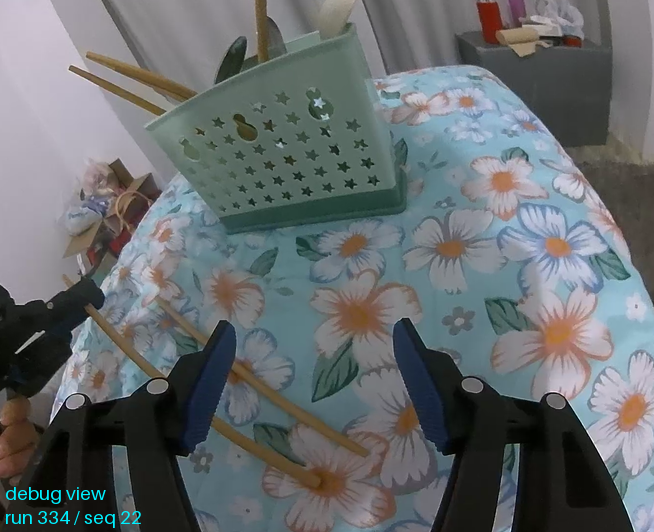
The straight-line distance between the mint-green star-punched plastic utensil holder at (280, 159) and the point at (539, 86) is 90.0cm.
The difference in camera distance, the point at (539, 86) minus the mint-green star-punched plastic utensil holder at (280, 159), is 40.7cm.
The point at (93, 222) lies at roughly 106.3cm from the camera.
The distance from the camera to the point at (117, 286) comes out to 27.3cm.
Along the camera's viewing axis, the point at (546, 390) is 10.3cm out.
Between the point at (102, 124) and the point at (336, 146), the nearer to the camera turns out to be the point at (336, 146).
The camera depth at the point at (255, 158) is 20.3cm.
